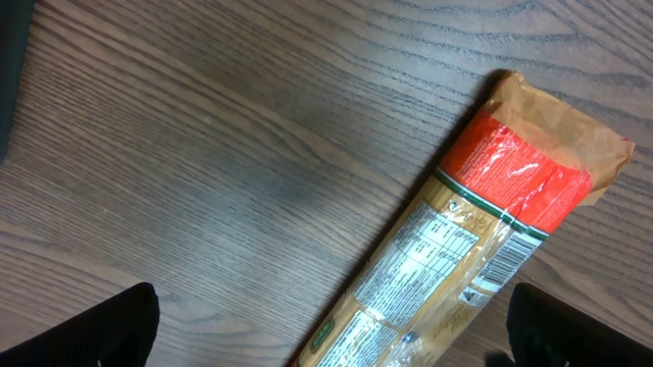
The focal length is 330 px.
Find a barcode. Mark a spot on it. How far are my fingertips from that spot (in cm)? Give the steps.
Where the fingertips would meet: at (323, 301), depth ~ 9.5 cm
Barcode: at (517, 249), depth ~ 20.1 cm
Ahead = object depth - fingertip depth = 20.1 - 9.5 = 10.6 cm
Right of the fingertips ~ 11.8 cm
Down from the fingertips ~ 0.6 cm
Total distance = sqrt(ahead**2 + right**2 + down**2) = sqrt(10.6**2 + 11.8**2 + 0.6**2) = 15.9 cm
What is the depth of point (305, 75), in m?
0.198
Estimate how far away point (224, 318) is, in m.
0.261
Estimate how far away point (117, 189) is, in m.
0.225
